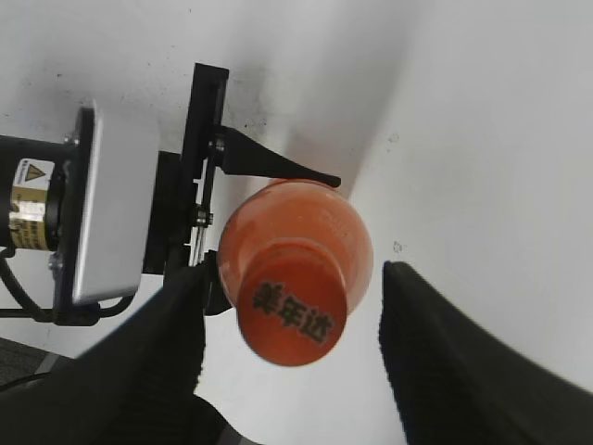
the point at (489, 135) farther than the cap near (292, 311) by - 24.0 centimetres
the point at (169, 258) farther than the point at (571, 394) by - 15.6 centimetres
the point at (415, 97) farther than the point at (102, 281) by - 19.4 centimetres
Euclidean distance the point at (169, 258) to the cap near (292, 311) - 13.1 centimetres
